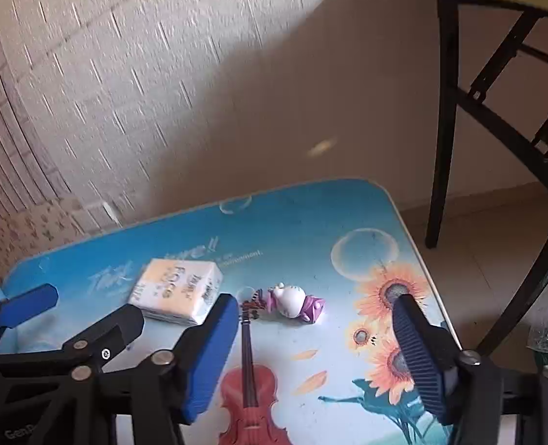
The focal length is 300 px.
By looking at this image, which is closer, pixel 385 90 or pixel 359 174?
pixel 385 90

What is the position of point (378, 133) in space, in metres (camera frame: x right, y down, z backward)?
(0.255, -0.224, -0.685)

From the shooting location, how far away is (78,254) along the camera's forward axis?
0.316 m

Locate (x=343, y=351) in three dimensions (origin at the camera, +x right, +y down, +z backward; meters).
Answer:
(0.039, 0.076, -0.159)

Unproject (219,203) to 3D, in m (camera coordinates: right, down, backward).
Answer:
(-0.057, -0.020, -0.305)

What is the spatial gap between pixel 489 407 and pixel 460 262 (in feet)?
2.915

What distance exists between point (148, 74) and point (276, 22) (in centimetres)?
30.6

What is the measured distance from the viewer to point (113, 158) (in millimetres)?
728

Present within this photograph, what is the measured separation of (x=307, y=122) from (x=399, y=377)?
0.625 metres

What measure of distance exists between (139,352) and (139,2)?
2.140 ft

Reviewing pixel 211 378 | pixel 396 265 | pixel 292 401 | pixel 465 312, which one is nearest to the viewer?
pixel 211 378

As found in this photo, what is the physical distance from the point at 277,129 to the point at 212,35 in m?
0.271

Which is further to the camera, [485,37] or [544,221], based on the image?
[544,221]

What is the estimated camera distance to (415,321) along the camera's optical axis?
8.5 centimetres

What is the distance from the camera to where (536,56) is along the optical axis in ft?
0.893

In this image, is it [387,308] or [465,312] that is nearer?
[387,308]

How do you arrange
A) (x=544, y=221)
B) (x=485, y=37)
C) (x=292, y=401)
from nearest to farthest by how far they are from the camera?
(x=292, y=401) < (x=485, y=37) < (x=544, y=221)

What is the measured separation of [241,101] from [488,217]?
2.858 ft

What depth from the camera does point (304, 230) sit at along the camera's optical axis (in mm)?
244

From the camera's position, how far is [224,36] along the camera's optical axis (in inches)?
21.05

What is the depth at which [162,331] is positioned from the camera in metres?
0.203

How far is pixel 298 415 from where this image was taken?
13.8cm

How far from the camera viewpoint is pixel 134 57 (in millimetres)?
549
